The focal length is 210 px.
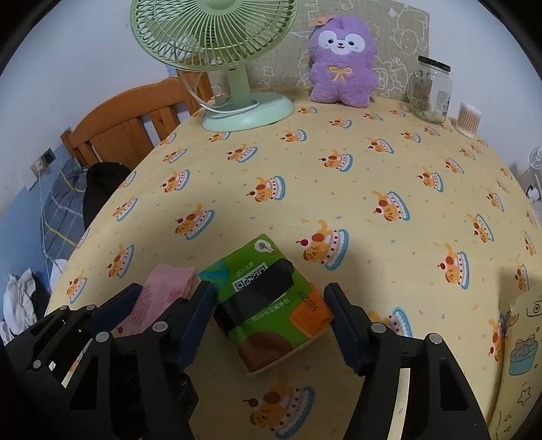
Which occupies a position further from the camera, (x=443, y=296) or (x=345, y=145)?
(x=345, y=145)

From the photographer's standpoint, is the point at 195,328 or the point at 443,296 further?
the point at 443,296

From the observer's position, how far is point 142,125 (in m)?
0.559

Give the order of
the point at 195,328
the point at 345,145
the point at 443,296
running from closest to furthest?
the point at 195,328 < the point at 443,296 < the point at 345,145

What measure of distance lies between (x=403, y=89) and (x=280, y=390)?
0.589 meters

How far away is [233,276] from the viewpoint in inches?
4.64

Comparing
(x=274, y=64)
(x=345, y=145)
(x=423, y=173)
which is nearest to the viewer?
(x=423, y=173)

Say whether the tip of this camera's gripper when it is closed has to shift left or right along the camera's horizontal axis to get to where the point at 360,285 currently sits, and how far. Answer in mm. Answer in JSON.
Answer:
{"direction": "right", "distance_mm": 60}

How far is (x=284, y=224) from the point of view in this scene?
0.168 meters

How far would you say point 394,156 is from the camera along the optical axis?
0.212 metres

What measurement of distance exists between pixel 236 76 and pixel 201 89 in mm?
222

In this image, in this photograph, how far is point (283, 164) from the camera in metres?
0.221

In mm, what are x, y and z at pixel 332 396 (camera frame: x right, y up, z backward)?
(36, -92, -87)

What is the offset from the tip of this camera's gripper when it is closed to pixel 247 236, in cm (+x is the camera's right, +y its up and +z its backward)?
(-1.9, 3.4, -3.6)

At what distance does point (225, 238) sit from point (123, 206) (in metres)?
0.167

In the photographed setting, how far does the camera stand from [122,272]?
158 millimetres

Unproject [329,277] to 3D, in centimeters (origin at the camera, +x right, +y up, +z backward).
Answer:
(4.0, -3.0, -13.5)

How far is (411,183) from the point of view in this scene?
0.181 m

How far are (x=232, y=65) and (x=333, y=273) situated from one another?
28.1 cm

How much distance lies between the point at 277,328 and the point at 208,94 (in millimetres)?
571

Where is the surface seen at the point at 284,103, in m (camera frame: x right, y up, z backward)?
(0.026, 0.230, -0.319)

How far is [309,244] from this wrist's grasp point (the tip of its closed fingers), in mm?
47

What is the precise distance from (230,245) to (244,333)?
0.256 ft

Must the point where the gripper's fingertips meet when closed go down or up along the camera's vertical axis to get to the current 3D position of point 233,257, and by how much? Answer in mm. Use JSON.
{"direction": "up", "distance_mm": 22}

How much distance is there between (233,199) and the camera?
196mm

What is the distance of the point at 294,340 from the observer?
93 millimetres

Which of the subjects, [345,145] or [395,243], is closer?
[395,243]
